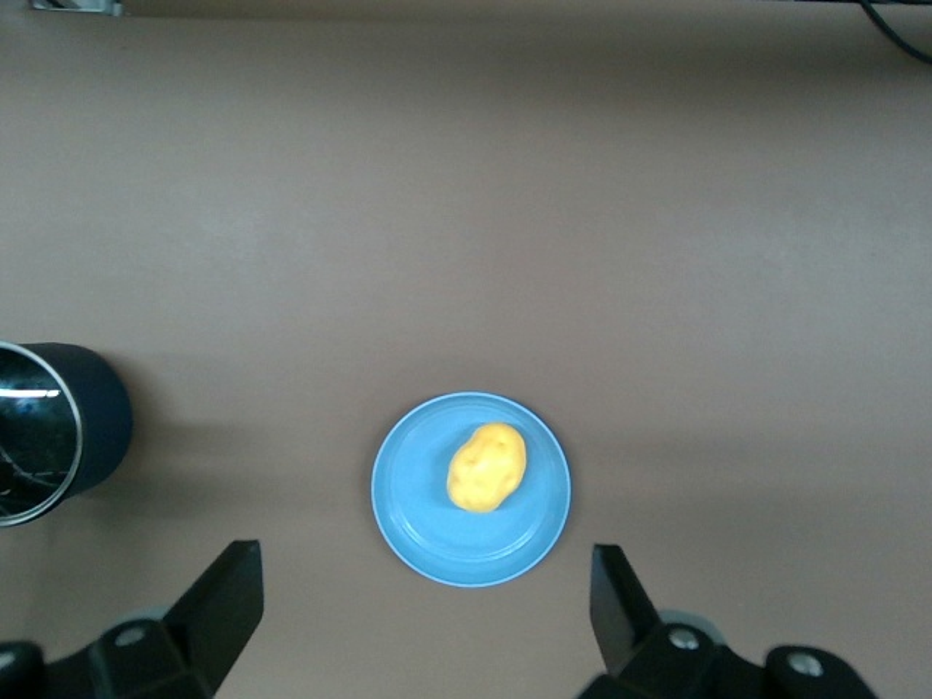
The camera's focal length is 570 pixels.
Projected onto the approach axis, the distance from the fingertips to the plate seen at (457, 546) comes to 0.401 meters.
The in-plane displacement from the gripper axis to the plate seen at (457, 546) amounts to 0.003 meters to the right and 0.190 meters down.
